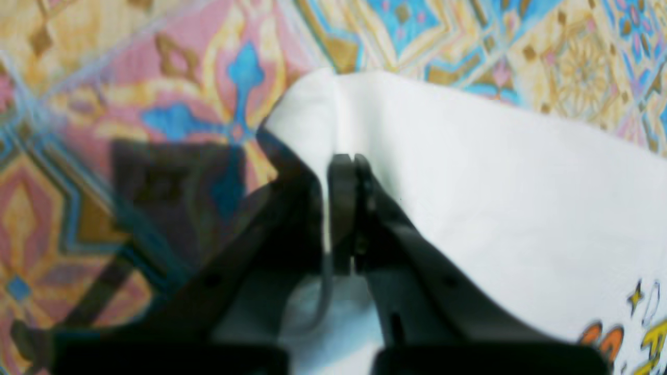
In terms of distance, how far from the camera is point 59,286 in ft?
0.313

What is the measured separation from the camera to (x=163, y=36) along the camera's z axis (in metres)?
0.098

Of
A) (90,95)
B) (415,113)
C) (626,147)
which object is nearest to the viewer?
(90,95)

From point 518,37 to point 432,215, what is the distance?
4.09 inches

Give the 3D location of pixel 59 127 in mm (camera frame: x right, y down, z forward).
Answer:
(-92, -21, 92)

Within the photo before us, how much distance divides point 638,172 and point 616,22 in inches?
3.89

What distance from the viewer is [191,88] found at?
0.335 feet

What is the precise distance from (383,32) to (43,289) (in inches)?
6.31

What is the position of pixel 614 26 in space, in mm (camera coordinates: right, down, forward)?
(168, -100, 168)

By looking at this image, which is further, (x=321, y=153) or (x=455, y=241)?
(x=455, y=241)

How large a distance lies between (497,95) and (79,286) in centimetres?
19.5

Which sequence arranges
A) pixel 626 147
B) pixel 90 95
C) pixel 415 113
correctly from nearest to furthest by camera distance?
1. pixel 90 95
2. pixel 415 113
3. pixel 626 147

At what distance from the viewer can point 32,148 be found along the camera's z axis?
0.090m

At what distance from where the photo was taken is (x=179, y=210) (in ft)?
0.343

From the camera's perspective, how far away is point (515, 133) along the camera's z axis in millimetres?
145

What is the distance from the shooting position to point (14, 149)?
89mm

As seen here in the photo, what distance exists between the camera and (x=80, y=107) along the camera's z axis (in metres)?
0.093

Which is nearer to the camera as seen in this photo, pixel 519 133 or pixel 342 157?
pixel 342 157

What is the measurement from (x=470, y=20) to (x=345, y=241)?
0.122 m

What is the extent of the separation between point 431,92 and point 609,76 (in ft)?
0.440

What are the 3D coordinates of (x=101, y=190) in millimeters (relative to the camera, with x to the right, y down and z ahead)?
(-82, 0, 97)

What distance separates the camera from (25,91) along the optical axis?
8.8 cm
